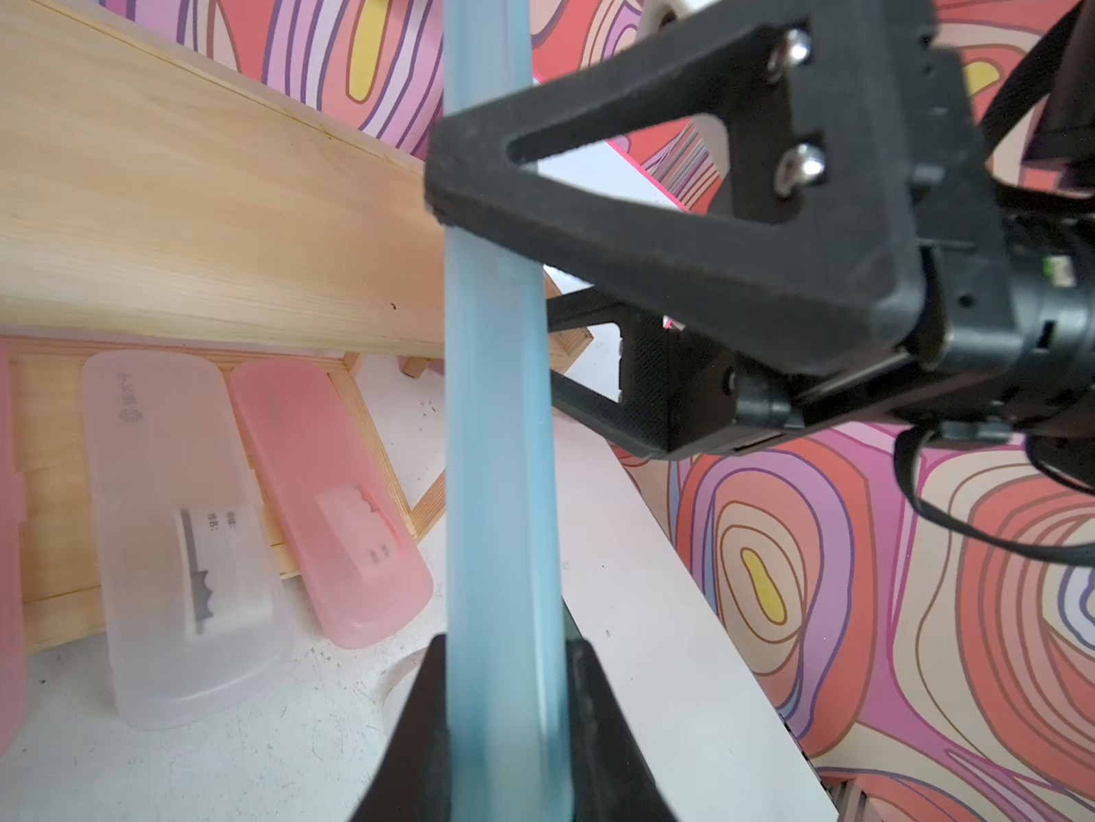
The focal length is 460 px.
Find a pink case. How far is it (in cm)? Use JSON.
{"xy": [367, 580], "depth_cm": 29.7}
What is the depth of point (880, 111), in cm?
7.6
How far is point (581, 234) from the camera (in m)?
0.081
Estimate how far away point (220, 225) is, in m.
0.161
